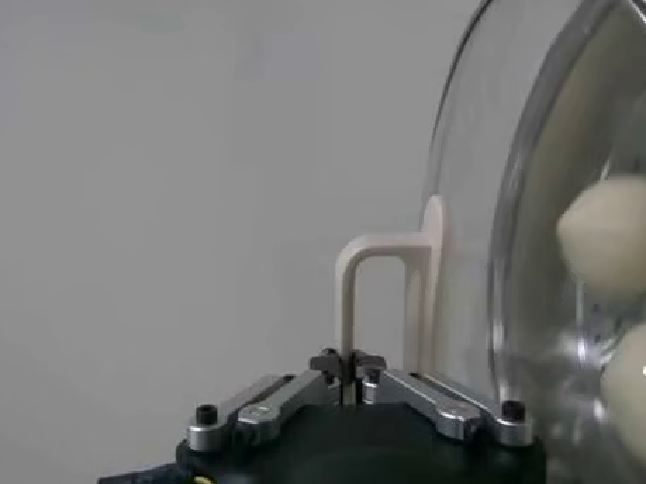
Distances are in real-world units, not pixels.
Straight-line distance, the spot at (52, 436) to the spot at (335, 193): 19.3 inches.
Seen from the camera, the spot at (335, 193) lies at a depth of 21.6 inches.
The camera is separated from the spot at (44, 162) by 22.3 inches.
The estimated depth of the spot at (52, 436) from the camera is 23.5 inches.
